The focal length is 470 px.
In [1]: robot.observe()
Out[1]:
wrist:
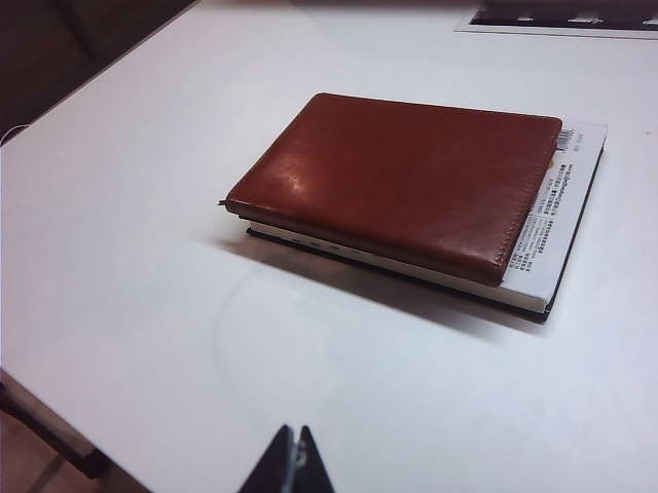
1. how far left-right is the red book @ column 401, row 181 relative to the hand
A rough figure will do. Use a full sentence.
The off-center distance of the red book @ column 401, row 181 from the gripper centerline is 5 centimeters right.
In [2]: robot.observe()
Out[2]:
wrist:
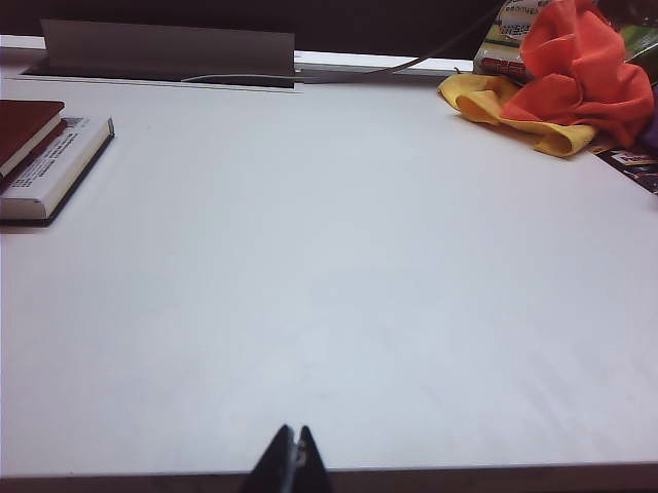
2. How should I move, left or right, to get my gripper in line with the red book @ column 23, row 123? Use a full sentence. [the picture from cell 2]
Relative to the end effector, the red book @ column 23, row 123 falls on the left.
